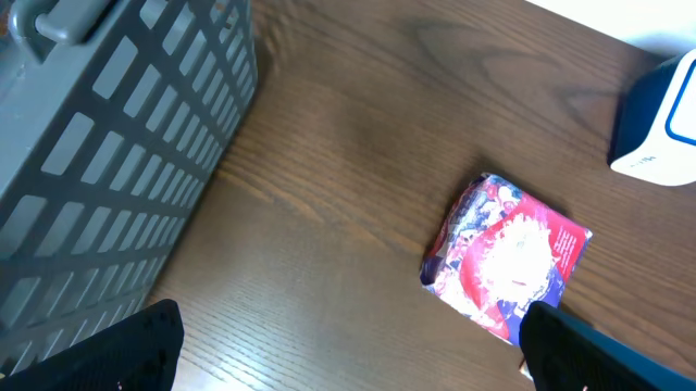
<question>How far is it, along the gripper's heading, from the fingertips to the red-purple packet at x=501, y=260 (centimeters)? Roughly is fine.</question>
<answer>19 centimetres.</answer>
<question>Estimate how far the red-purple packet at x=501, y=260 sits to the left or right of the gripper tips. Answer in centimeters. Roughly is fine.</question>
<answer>14 centimetres to the right.</answer>
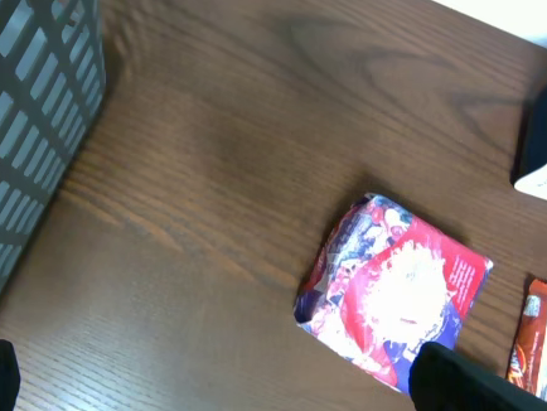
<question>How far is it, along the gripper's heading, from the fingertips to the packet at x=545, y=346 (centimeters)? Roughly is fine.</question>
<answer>21 centimetres.</answer>
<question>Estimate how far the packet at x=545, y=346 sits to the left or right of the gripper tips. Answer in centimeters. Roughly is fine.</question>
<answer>30 centimetres to the right.</answer>
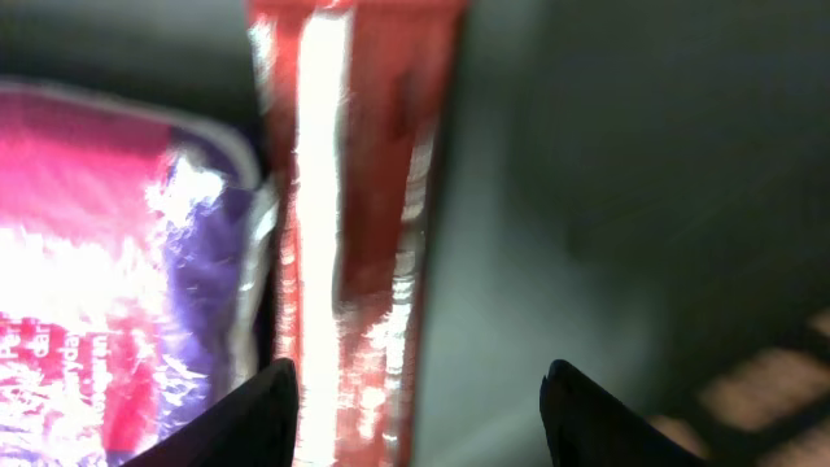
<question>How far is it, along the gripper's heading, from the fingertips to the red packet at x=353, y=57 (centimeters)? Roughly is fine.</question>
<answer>4 centimetres.</answer>
